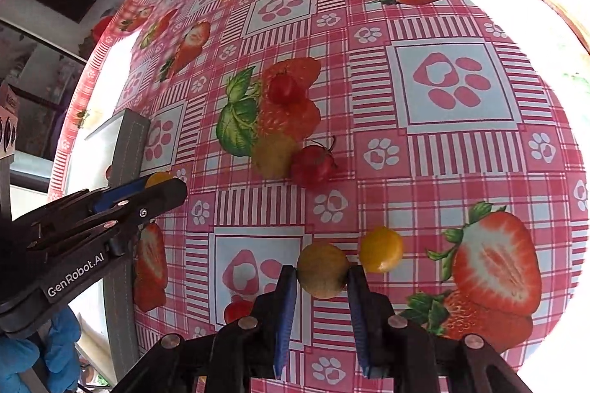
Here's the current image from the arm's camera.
> Moving leftward in the image from the tan fruit at pixel (323, 266), is the gripper heading away from or toward the red fruit at pixel (495, 266)?
Away from
> One statement says the red fruit at pixel (495, 266) is right of the image centre; another says it is left. Which should be rejected, the second or the first?
The second
> Turn this photo 90° to the right: does the red tomato at pixel (237, 309) end up below or above the yellow tomato at pixel (381, 247)?
Above
